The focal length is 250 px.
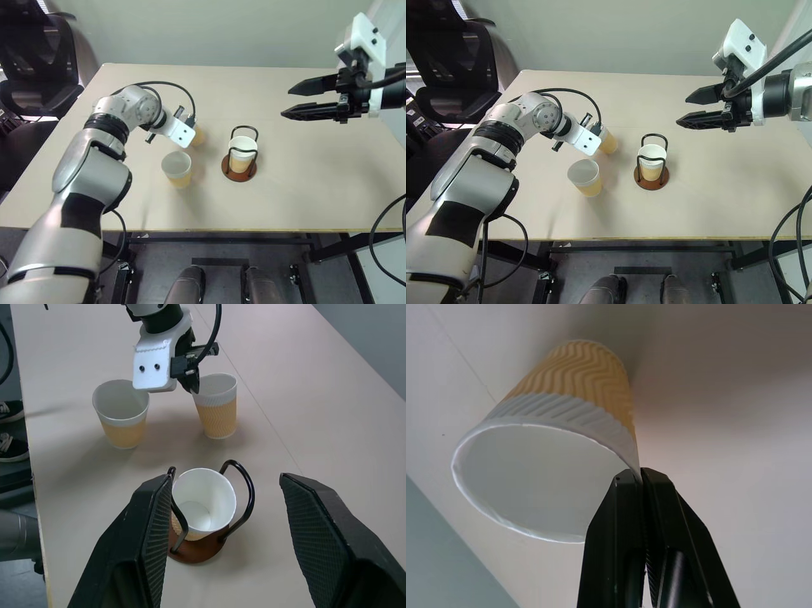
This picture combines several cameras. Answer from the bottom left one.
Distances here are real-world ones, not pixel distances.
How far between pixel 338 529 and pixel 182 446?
13.66 inches

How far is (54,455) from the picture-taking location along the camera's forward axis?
358mm

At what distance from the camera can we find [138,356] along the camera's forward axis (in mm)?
265

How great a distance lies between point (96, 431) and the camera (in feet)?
1.279

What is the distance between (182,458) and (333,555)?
0.336 metres

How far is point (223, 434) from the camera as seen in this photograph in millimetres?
409

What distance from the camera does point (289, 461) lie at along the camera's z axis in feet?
1.416

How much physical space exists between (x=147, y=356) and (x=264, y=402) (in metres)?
0.290

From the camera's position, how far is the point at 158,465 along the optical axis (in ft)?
1.248

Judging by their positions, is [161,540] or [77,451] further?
[77,451]

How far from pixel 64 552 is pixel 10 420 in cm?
107.8

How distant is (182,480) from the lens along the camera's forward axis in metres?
0.284

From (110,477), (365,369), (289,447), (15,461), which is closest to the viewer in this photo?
(110,477)

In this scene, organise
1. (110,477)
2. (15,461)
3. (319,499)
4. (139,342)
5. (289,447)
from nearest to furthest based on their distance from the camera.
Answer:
(319,499), (139,342), (110,477), (289,447), (15,461)

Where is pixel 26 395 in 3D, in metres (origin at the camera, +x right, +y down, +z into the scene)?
(-0.283, -0.100, 0.403)

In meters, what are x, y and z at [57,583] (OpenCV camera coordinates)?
(-0.160, 0.145, 0.278)

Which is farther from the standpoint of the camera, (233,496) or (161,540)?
(233,496)

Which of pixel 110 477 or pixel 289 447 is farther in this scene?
pixel 289 447

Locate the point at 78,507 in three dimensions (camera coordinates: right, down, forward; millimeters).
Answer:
(-160, 68, 326)

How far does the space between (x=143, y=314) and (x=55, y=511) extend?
10.21 inches

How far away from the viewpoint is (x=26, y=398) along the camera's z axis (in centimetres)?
39.9

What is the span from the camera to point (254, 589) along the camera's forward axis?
1.034ft

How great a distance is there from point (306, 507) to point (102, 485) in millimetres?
319
